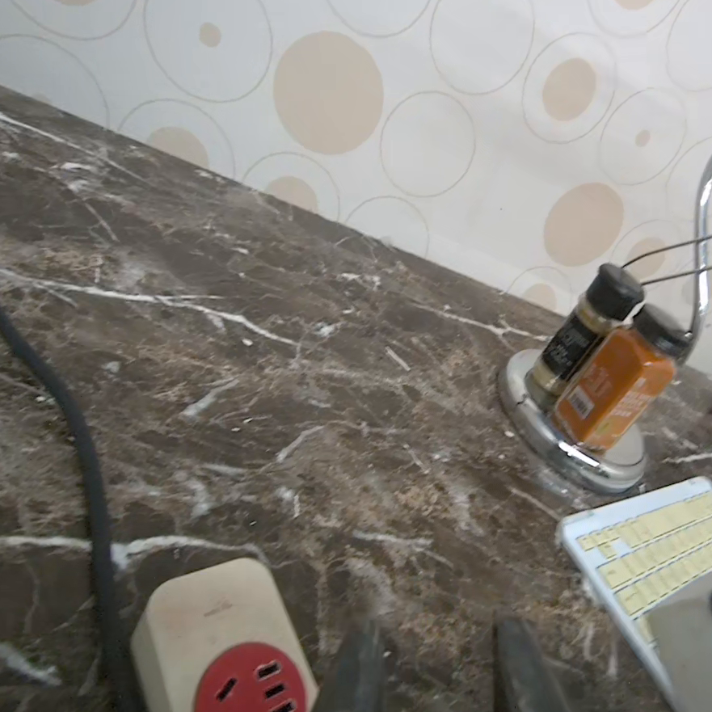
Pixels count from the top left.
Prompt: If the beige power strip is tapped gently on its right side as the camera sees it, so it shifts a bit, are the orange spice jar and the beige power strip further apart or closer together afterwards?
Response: Further apart

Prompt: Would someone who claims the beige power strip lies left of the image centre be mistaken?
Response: No

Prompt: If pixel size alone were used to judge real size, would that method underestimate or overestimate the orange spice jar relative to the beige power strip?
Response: Underestimate

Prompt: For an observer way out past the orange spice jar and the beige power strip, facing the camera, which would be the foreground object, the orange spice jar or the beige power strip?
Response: The orange spice jar

